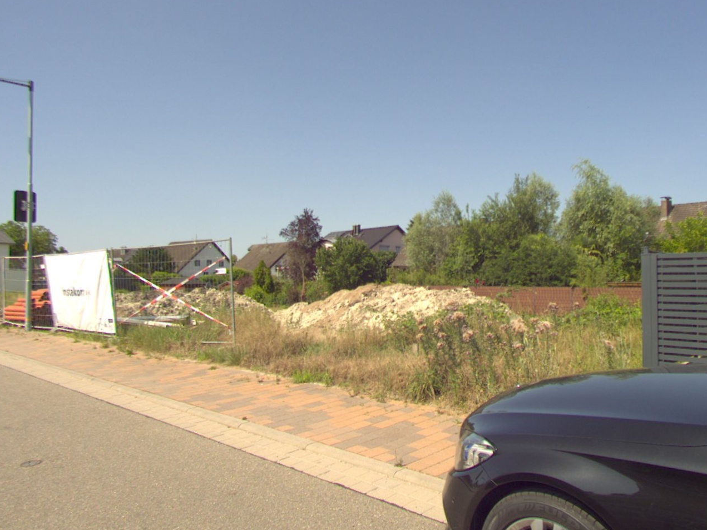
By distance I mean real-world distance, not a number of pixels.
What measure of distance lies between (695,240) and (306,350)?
37391 mm

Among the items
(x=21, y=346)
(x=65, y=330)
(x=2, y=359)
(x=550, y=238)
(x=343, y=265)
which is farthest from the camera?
(x=343, y=265)

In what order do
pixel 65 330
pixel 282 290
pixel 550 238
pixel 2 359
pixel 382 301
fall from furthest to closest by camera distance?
pixel 282 290 → pixel 550 238 → pixel 382 301 → pixel 65 330 → pixel 2 359

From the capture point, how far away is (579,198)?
36703mm

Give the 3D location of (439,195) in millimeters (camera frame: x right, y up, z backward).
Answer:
(6898, 5354, -43483)

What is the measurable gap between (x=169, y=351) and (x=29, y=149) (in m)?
8.52

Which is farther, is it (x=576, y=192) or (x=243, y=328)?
(x=576, y=192)

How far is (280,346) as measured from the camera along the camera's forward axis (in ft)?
29.2

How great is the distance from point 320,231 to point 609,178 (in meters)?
28.1

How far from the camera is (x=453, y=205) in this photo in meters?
43.3

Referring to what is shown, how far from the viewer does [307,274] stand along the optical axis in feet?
184

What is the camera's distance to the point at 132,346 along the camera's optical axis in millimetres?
10920

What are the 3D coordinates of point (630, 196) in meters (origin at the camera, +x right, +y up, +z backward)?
(19.00, 4.59, -36.56)

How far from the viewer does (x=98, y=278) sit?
40.4 feet

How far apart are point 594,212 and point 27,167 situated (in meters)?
32.1

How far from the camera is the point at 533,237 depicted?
127ft

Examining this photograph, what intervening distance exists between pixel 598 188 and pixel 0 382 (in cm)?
3537

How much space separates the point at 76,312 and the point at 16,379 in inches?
196

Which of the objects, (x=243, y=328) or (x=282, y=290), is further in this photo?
(x=282, y=290)

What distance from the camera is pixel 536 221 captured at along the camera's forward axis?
39344 mm

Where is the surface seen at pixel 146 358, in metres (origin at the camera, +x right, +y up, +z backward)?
(-3.53, -1.56, -9.88)

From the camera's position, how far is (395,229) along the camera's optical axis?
7888cm

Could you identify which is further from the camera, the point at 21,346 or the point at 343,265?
the point at 343,265
